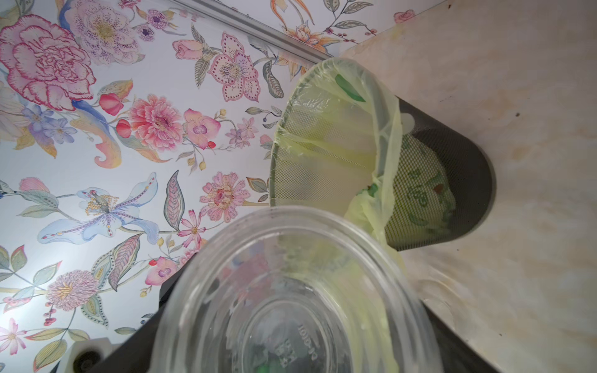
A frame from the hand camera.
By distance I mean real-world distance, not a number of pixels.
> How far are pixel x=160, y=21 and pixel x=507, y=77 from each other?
around 70.7 cm
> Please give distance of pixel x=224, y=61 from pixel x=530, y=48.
around 61.2 cm
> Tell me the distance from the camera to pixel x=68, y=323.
around 53.3 cm
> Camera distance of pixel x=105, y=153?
around 50.8 cm
